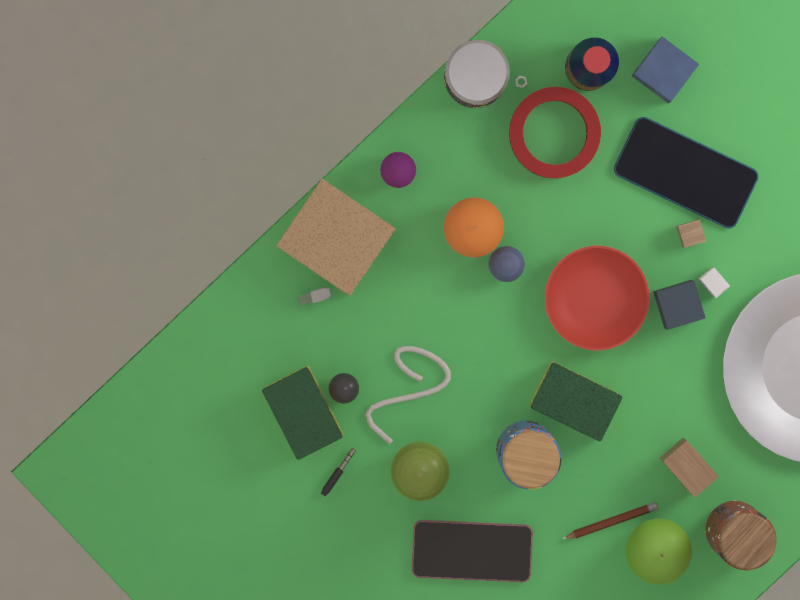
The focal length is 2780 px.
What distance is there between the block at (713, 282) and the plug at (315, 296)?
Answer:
47cm
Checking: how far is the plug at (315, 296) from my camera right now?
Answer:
329cm
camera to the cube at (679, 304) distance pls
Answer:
326cm
